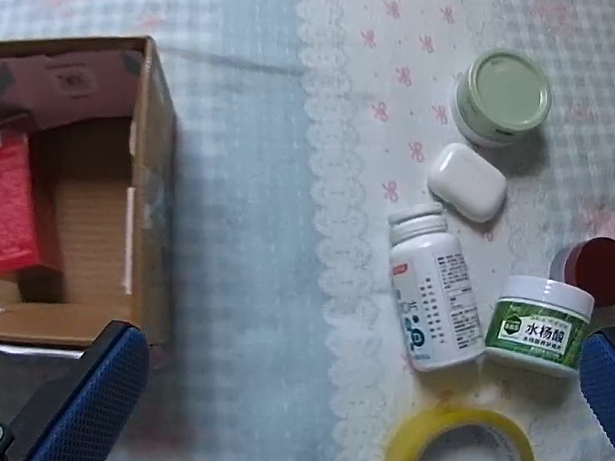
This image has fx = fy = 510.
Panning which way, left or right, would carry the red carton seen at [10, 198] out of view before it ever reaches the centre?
right
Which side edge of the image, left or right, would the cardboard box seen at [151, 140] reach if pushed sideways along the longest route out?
right
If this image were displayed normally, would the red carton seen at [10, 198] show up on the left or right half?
left
